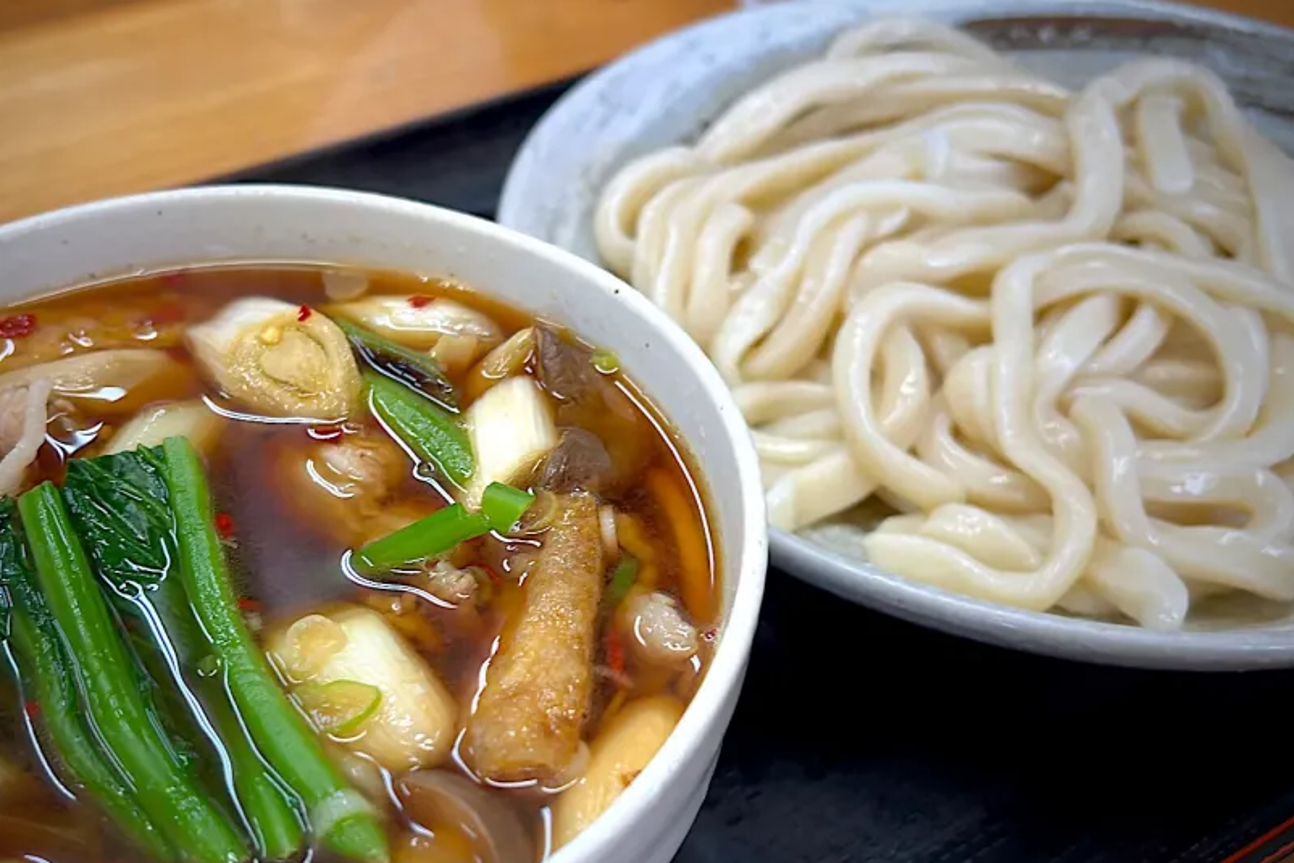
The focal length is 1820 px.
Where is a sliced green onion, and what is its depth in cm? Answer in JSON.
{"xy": [423, 539], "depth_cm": 28.7}
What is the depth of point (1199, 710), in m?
0.33
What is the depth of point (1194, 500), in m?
0.36
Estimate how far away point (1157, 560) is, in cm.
34.4
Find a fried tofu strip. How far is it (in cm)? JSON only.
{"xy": [542, 658], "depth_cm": 27.3}
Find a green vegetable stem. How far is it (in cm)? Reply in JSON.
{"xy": [255, 675], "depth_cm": 26.8}
